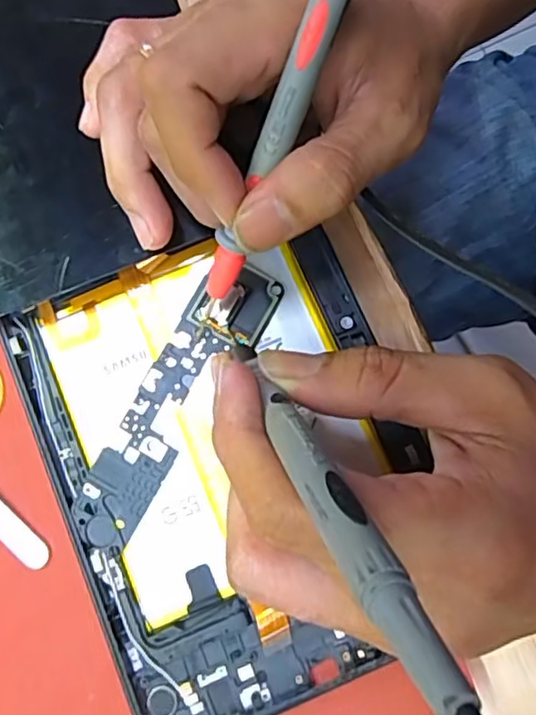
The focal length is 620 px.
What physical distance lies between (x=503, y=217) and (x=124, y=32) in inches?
10.02

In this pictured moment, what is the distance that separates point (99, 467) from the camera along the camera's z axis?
0.22m

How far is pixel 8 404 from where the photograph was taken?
0.750 ft

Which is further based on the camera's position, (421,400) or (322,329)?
(322,329)

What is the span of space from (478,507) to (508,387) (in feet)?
0.13

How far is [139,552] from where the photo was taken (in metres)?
0.22

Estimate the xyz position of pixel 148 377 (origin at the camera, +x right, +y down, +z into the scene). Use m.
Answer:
(-0.043, 0.007, 0.223)

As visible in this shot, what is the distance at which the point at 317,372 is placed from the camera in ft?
0.56

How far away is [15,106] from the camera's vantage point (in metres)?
0.23

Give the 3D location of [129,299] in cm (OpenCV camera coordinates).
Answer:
(-5.1, -2.2, 22.8)

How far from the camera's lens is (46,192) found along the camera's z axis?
0.730ft

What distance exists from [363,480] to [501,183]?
0.891 feet

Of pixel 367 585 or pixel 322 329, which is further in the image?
pixel 322 329

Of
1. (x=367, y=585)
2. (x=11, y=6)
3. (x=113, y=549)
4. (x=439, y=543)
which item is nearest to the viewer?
(x=367, y=585)

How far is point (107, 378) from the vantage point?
0.22 m

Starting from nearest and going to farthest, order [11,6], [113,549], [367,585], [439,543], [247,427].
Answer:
[367,585]
[439,543]
[247,427]
[113,549]
[11,6]

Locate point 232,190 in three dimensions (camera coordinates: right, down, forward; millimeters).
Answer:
(-10, -48, 175)

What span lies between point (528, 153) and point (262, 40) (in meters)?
0.26

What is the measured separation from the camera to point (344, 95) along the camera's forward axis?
0.601ft

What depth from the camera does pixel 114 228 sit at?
0.712 ft

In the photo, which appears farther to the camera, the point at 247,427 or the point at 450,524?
the point at 247,427

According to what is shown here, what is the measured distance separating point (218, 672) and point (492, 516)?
12.4cm

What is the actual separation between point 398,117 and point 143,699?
202mm
